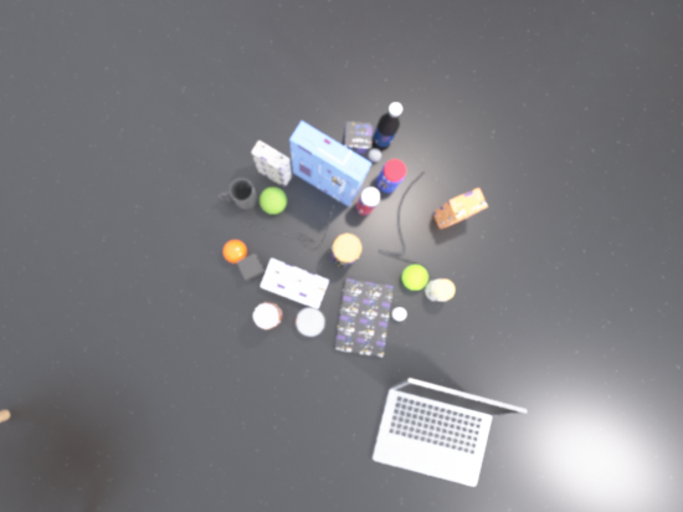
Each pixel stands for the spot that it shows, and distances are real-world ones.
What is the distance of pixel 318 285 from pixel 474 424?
2.022 feet

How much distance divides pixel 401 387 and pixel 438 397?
10.7cm

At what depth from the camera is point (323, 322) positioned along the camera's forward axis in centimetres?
128.7

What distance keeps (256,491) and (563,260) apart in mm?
1149

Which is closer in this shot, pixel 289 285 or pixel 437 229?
pixel 289 285

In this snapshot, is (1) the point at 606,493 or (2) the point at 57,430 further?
(1) the point at 606,493

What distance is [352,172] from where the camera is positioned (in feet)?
3.590

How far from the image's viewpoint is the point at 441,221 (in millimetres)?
1345

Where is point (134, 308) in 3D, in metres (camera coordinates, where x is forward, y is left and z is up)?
(1.283, 0.606, -0.154)

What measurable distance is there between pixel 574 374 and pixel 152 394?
4.123 feet

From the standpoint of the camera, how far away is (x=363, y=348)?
51.13 inches

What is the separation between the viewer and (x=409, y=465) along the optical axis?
1283mm

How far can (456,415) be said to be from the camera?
1309 millimetres

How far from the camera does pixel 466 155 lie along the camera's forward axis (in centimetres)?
141.3

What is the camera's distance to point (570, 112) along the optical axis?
4.777ft

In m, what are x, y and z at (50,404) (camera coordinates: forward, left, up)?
(1.235, 0.833, -0.424)
